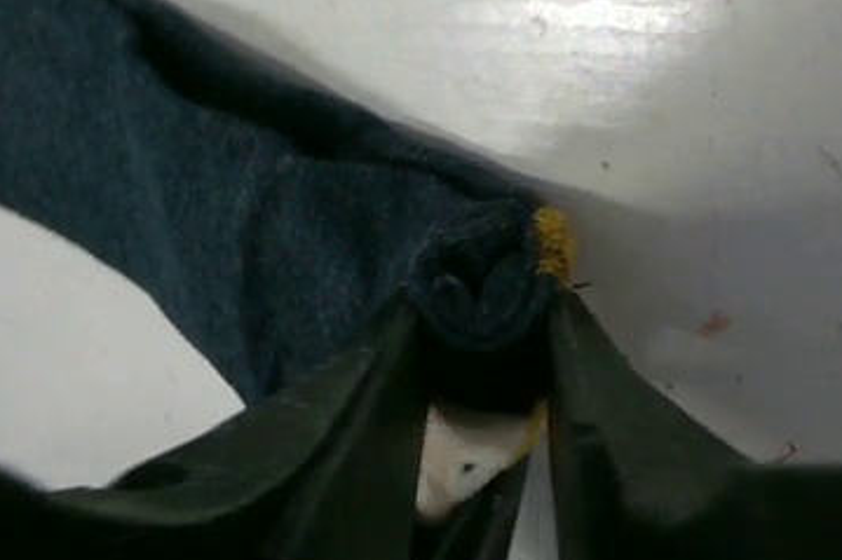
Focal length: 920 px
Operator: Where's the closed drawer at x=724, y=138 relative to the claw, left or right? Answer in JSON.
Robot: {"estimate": null}
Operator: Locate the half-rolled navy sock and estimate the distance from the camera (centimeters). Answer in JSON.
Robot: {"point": [151, 144], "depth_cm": 17.8}
